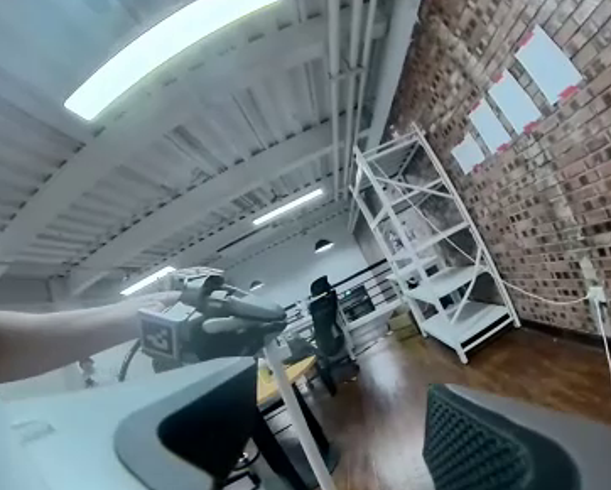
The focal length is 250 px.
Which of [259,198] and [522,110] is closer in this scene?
[522,110]

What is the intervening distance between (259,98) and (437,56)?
1692 mm

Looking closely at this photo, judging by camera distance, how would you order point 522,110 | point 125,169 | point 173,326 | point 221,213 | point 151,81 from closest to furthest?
point 173,326 → point 522,110 → point 151,81 → point 125,169 → point 221,213

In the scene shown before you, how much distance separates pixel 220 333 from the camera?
31.4 cm

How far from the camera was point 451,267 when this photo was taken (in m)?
2.530

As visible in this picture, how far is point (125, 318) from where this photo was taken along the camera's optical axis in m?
0.296

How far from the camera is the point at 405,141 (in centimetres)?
199.0

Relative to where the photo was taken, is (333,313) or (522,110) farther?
(333,313)

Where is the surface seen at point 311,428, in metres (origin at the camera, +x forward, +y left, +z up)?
(1.584, -0.016, -1.294)

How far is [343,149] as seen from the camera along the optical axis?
339.4cm

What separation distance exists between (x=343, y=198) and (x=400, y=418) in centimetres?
398.8

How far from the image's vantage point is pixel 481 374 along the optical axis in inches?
56.58

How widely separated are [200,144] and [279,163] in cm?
103.5

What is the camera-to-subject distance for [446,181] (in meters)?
1.856

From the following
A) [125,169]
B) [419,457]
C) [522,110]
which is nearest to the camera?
[522,110]

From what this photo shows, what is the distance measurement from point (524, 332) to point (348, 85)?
260.7 centimetres

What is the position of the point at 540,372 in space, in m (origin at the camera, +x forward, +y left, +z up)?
(1.063, -1.389, -0.785)

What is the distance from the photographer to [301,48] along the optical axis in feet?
5.323

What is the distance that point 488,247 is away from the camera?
5.719 feet

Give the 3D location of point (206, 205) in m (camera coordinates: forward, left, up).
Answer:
(3.336, 1.329, 0.527)

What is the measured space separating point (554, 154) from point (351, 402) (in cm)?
236.2

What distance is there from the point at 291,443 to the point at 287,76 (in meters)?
3.251

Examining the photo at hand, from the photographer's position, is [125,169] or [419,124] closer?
[419,124]
